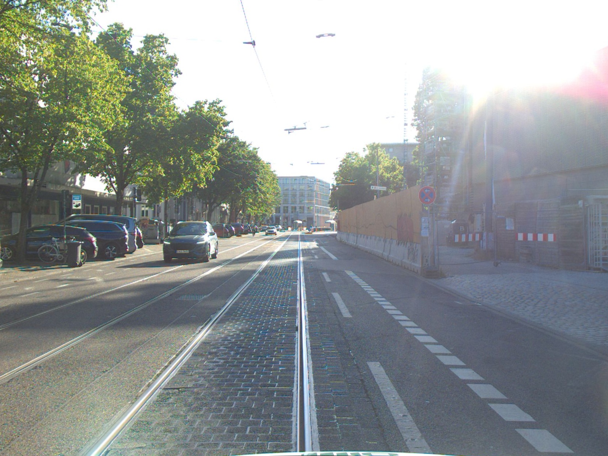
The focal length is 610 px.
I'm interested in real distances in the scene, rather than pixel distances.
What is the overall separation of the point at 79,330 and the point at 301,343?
3227 millimetres

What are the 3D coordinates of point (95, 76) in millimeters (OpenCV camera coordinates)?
(-7754, -5349, 22945)

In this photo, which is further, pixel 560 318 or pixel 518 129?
pixel 518 129

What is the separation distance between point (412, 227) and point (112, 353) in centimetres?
1767

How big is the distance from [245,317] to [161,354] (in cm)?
312

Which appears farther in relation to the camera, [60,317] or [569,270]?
[569,270]

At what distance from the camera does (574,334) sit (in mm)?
9479

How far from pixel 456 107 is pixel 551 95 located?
1675 centimetres

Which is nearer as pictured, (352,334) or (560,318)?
(352,334)

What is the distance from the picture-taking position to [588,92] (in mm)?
41213

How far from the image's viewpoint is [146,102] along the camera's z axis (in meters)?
31.5

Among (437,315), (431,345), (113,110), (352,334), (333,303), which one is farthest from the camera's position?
(113,110)

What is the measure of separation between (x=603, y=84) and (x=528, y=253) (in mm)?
20575

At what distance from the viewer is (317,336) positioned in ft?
27.6

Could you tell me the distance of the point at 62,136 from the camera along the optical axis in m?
24.9

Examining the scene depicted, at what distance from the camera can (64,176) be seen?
1548 inches

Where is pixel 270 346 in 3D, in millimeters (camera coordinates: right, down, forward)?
(-414, 1402, 7642)

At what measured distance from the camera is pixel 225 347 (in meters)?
7.56

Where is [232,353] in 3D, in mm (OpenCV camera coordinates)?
(-834, 1391, 7169)

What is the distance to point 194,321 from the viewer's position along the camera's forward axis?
31.8 ft

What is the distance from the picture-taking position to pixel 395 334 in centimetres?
868

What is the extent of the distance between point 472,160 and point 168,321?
176 feet

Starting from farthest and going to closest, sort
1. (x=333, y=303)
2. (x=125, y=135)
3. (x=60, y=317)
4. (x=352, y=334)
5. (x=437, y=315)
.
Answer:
(x=125, y=135) > (x=333, y=303) > (x=437, y=315) > (x=60, y=317) > (x=352, y=334)
